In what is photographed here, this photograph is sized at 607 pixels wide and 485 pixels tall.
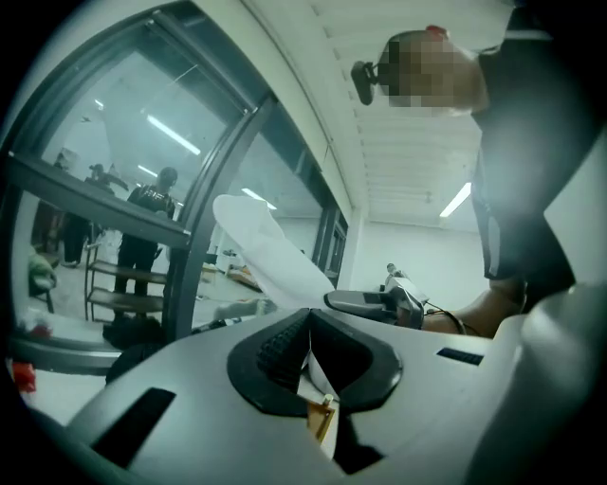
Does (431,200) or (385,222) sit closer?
(431,200)

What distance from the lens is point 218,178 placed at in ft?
1.82

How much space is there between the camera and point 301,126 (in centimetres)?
97.2

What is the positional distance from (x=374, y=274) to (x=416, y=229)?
1.62 meters

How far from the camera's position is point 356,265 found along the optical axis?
116.71 inches

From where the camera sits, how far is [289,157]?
4.385 ft

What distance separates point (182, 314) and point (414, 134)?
2.68m

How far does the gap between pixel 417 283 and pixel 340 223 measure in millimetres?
2398

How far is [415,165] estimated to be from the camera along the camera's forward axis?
1757 millimetres

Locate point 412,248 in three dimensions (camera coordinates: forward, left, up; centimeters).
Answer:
(306.9, -263.0, -18.8)

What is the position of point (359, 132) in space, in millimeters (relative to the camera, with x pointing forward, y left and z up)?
(1582, -728, 1464)

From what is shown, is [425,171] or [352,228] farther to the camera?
[352,228]

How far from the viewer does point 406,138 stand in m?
1.42

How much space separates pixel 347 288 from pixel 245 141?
2746 mm

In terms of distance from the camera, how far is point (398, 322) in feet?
0.58

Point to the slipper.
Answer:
(266, 255)

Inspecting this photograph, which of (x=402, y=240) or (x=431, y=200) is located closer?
(x=431, y=200)

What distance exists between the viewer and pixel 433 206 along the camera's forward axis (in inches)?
97.48
